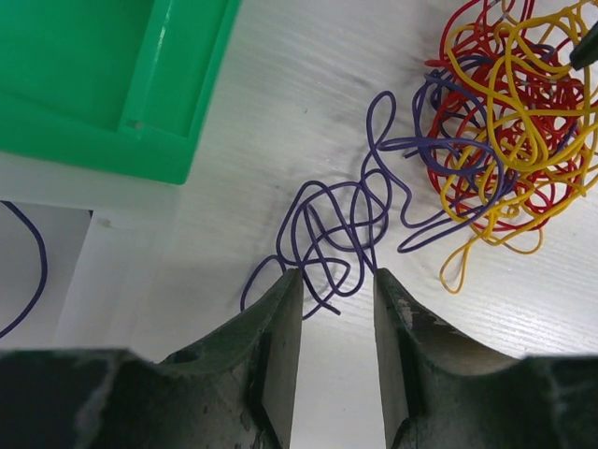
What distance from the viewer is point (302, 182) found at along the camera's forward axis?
180 mm

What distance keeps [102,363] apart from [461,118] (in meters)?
0.184

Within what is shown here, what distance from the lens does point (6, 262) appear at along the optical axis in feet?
0.535

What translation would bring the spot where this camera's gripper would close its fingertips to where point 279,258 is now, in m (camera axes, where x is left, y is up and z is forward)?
(0.023, 0.004, 0.034)

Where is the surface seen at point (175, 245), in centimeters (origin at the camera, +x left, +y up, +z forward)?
(5.1, -0.9, 17.4)

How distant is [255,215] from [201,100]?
57 mm

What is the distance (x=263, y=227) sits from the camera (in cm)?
18.0

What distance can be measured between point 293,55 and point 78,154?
0.098 m

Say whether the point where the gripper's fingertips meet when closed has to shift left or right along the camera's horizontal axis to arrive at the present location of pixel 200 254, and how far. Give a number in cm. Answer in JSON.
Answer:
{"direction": "left", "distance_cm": 5.6}

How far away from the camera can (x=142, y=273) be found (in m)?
0.144

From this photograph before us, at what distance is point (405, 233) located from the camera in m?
0.193

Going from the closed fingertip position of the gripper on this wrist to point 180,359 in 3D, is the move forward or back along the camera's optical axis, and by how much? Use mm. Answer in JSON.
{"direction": "back", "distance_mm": 74}

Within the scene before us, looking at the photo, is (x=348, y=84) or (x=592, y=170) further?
(x=592, y=170)

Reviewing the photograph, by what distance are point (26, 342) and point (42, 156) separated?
0.103 meters

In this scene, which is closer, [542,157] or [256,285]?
[542,157]

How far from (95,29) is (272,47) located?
0.064m

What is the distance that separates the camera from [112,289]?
0.137 m

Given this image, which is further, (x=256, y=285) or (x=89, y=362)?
(x=256, y=285)

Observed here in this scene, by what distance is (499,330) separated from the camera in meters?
0.214

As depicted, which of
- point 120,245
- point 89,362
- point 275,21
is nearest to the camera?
point 89,362

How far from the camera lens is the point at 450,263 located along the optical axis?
20.0 cm

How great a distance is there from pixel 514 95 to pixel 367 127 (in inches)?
2.46

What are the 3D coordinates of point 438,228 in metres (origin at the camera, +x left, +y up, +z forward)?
(-0.070, -0.002, 0.196)

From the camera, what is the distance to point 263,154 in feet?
0.573

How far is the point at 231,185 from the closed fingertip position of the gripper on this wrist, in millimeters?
61

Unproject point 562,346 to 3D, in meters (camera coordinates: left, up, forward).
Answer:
(-0.158, -0.073, 0.225)

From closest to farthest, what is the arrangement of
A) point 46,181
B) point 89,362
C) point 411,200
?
point 89,362 → point 46,181 → point 411,200
